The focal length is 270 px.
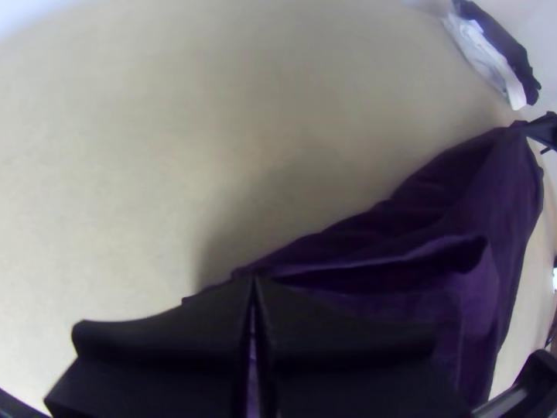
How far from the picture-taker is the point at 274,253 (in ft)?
0.509

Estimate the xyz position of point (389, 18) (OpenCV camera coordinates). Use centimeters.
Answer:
(18.7, -30.3, 32.2)

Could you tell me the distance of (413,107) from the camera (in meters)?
0.248

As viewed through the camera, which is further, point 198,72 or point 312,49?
point 312,49

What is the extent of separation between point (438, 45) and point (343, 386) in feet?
1.804

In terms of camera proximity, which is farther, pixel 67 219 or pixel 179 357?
pixel 67 219

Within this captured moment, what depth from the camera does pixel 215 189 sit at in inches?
6.12

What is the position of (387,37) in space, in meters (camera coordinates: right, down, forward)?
(0.157, -0.234, 0.290)

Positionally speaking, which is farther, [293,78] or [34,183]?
[293,78]

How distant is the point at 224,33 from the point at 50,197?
19.4cm

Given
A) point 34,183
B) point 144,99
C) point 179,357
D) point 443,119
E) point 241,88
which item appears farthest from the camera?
point 443,119

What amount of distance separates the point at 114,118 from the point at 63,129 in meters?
0.041

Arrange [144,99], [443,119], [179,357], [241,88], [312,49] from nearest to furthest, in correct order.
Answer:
[179,357] < [144,99] < [241,88] < [312,49] < [443,119]

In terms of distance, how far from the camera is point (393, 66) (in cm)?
26.4

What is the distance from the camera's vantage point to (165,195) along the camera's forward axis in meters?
0.145

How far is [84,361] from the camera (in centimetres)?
3.6

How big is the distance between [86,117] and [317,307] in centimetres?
18.3

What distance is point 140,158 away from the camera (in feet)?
0.479

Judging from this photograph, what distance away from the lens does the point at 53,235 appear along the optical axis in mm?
116

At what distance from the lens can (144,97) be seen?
158 mm

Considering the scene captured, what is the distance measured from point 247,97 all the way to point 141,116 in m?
0.076

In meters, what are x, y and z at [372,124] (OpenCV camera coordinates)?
(0.083, -0.073, 0.215)

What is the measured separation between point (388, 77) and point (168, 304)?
29.3 centimetres
